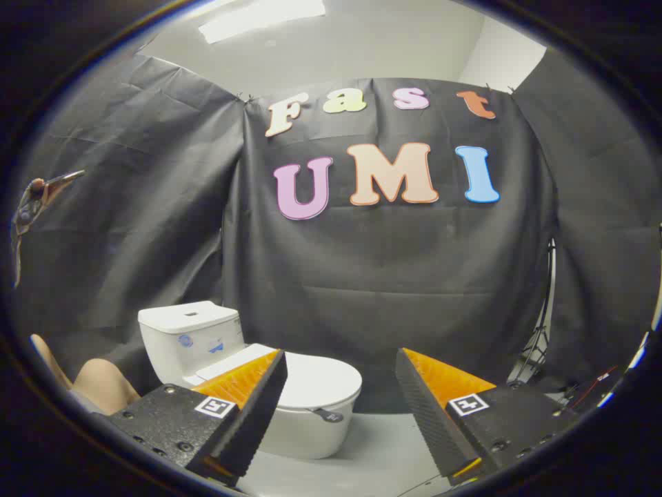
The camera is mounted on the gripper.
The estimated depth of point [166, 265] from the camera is 28.5 inches.
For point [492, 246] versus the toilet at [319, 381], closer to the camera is the toilet at [319, 381].
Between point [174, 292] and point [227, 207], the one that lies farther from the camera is point [227, 207].
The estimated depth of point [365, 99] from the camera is 37.2 inches.
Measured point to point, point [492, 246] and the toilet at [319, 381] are 32.0 inches apart.
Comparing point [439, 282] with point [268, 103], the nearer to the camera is point [439, 282].
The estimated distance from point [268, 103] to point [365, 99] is 27.6 inches.
